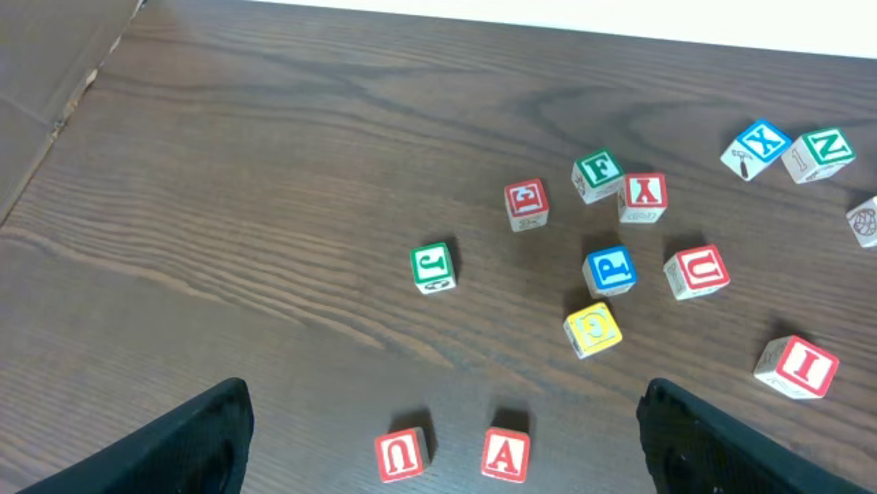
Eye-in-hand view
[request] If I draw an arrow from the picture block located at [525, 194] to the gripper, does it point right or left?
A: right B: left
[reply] B
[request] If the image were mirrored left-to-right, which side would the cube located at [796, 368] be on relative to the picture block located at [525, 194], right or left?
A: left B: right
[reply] A
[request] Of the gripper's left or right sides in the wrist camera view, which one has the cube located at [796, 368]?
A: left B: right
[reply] B
